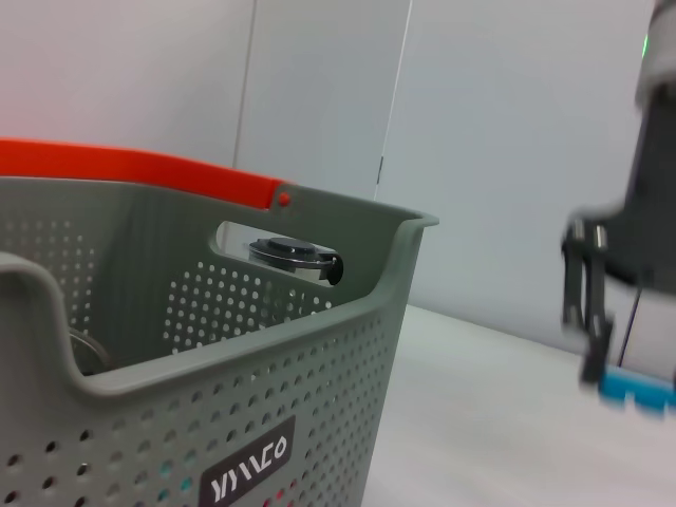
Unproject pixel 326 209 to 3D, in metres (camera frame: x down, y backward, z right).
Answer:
(-0.032, -0.426, -0.003)

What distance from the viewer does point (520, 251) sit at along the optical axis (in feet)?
2.84

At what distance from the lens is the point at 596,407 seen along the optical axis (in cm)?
65.4

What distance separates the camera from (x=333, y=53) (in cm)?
75.0

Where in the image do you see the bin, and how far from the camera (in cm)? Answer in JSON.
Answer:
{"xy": [160, 423], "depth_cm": 19.7}

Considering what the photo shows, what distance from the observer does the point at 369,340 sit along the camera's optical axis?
0.33 m

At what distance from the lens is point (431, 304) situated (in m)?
0.94

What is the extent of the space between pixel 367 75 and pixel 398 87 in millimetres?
106

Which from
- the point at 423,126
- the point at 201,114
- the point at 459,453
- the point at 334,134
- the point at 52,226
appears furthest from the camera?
the point at 423,126

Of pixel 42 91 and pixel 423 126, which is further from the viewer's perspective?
pixel 423 126

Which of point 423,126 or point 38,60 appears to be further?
point 423,126

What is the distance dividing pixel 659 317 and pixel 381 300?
0.61m

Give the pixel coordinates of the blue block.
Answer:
[637,390]

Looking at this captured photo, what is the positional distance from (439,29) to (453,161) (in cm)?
18.0

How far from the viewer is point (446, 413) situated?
0.58 metres

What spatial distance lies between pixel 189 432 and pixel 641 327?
730 mm

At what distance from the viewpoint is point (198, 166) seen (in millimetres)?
471

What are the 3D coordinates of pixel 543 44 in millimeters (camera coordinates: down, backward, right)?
(-269, -821, 268)

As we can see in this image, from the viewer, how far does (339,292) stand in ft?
1.39
